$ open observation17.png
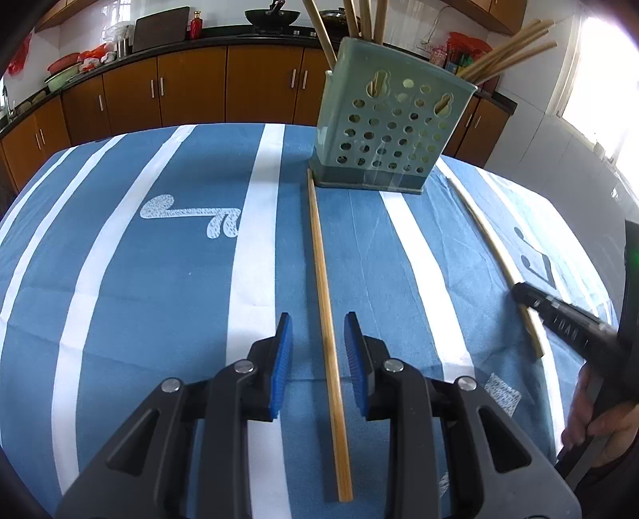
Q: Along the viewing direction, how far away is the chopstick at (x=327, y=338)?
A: ~13.0cm
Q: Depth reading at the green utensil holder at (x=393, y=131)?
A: ~18.6cm
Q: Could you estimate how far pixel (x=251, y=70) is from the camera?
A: ~88.8cm
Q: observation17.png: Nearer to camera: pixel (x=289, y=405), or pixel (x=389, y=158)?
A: pixel (x=289, y=405)
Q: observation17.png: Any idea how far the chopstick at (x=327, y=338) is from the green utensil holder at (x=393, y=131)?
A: ~17.6cm
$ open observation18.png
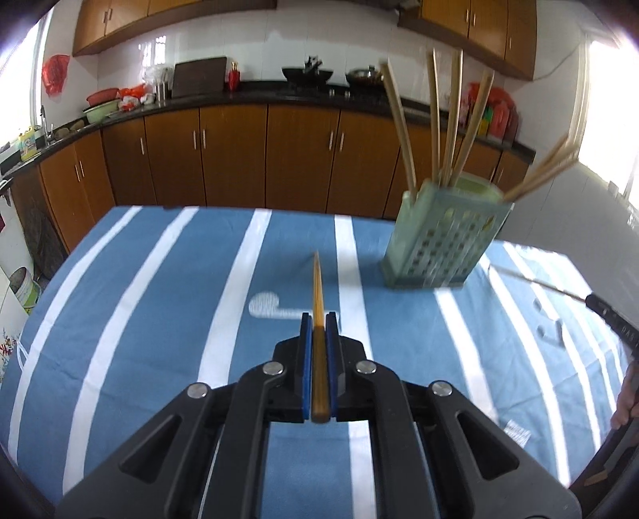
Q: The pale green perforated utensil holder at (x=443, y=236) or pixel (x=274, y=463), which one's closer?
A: pixel (x=274, y=463)
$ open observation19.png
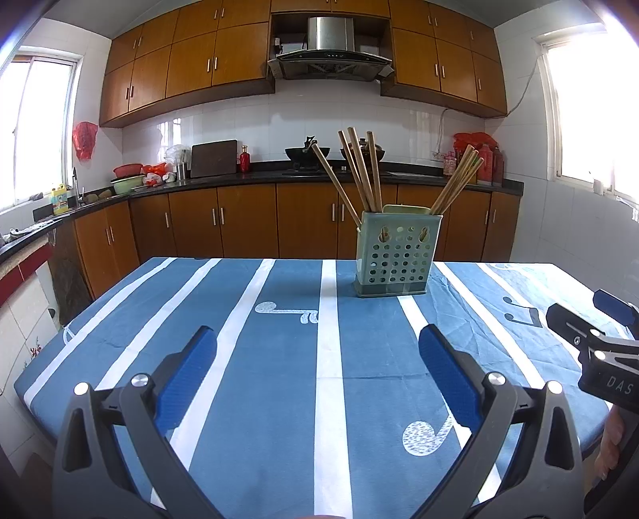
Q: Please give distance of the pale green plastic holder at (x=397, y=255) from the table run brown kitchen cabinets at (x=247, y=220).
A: ~123.9cm
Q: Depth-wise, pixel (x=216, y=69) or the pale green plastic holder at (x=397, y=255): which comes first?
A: the pale green plastic holder at (x=397, y=255)
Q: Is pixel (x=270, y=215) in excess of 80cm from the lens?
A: yes
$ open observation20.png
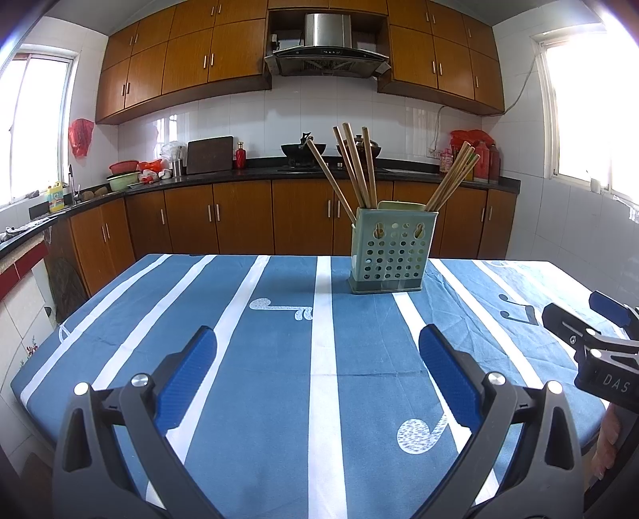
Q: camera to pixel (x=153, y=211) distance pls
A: ~136.8cm
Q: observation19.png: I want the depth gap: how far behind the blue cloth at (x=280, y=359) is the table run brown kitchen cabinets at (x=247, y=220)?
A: ~118.6cm
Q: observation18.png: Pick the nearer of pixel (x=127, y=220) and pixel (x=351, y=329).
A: pixel (x=351, y=329)
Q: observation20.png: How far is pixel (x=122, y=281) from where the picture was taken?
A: ~38.5cm
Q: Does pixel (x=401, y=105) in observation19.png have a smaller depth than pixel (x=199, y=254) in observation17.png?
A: no
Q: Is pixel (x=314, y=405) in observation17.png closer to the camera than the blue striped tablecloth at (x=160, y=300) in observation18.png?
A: yes
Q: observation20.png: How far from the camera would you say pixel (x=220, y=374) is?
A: ~22.7cm
